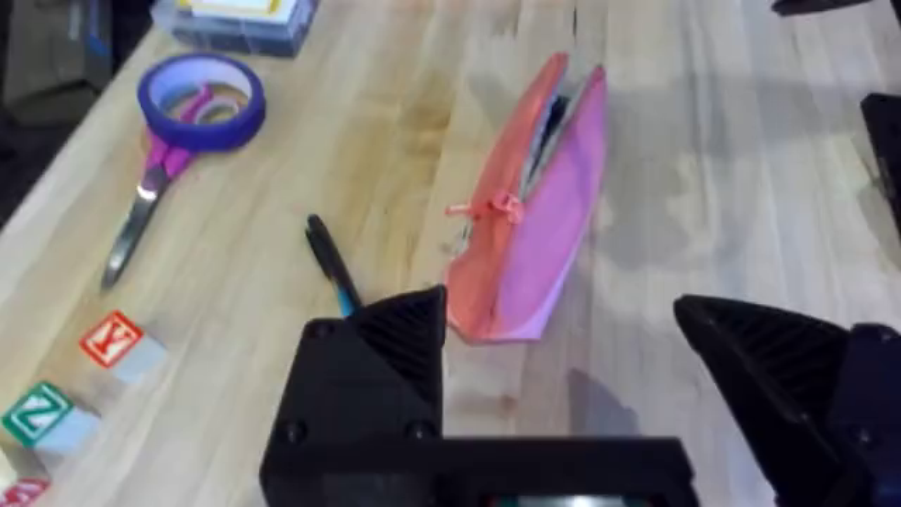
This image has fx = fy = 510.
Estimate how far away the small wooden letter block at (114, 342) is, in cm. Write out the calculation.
Actual span ≈ 4.1 cm
Edge pixels: (94, 326), (147, 368)
Apparent span = √((147 - 94)² + (368 - 326)²) = 68 px
Depth = focal length · actual span / apparent span = 510 · 4.1 / 68 = 30.8 cm
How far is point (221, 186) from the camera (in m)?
0.42
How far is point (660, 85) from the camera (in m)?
0.49
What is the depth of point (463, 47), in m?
0.52
